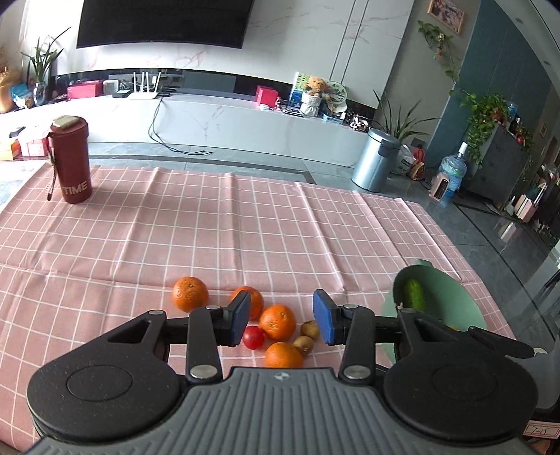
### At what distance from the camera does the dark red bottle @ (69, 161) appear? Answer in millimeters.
342 mm

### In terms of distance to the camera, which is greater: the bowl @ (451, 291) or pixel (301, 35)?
Pixel (301, 35)

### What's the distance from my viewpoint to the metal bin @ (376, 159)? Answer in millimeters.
1592 mm

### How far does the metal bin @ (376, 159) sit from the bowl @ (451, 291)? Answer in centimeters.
139.4 cm

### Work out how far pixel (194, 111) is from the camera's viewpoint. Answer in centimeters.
146.8 cm

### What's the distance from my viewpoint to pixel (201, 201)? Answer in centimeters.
49.8 cm

